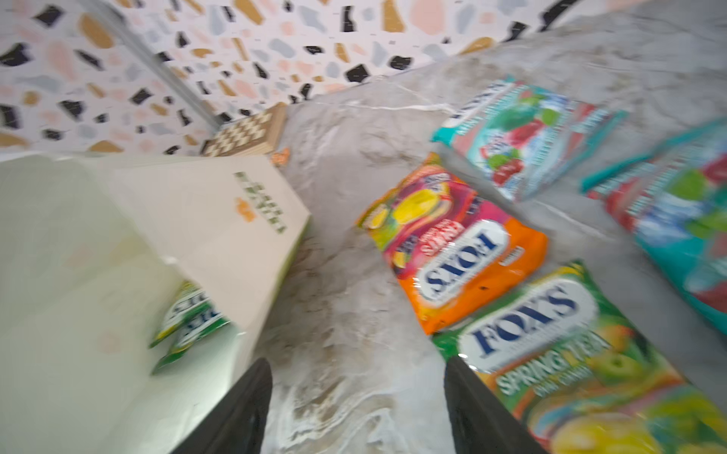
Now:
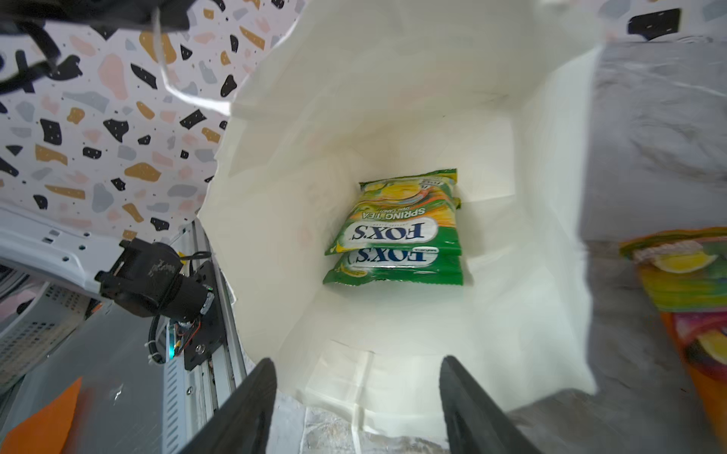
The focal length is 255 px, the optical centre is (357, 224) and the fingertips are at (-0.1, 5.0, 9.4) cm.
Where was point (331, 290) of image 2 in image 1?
[159, 376]
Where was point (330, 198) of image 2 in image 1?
[142, 295]
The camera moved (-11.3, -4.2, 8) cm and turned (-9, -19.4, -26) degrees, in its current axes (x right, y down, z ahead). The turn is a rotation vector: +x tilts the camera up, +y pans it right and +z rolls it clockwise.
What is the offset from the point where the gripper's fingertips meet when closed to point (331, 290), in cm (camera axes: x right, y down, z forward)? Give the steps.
Same point in image 1: (159, 376)
Lens distortion: small
With the camera's turn undone = (159, 376) rotated by (9, 19.4, 26) degrees = (250, 244)
Parallax in x = 250 - 331 = -81 px
Pixels from centre = 250 - 357 = -107 px
Depth = (focal length * move right - pixels from centre * move ahead) / parallax = (255 * (-11.3) - (-107) * 8) / (-81) = (-2881.5 - (-856)) / (-81) = -2025.5 / (-81) = 25.0 cm
Right of the camera: about -2.5 cm
Down from the camera: about 6.0 cm
Offset = (right, down, depth) - fingertips = (-2.5, 6.0, 25.0) - (-0.1, 5.0, 9.4) = (-2.4, 1.0, 15.6) cm
Would the fingertips close on that exact spot? no
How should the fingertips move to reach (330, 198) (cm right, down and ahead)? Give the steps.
Same point in image 1: (142, 295)
Lens distortion: small
With the camera's turn undone = (142, 295) rotated by (9, 19.4, 26) degrees = (260, 181)
Parallax in x = 260 - 330 = -70 px
Pixels from centre = 260 - 357 = -97 px
Depth = (focal length * move right - pixels from centre * move ahead) / parallax = (255 * (-11.3) - (-97) * 8) / (-70) = (-2881.5 - (-776)) / (-70) = -2105.5 / (-70) = 30.1 cm
Right of the camera = (x - centre x) * depth / focal length = (330 - 357) * 30.1 / 255 = -3.2 cm
Down from the camera = (y - centre y) * depth / focal length = (198 - 224) * 30.1 / 255 = -3.1 cm
Offset = (right, down, depth) - fingertips = (-3.2, -3.1, 30.1) - (-0.1, 5.0, 9.4) = (-3.1, -8.1, 20.7) cm
Would the fingertips close on that exact spot? no
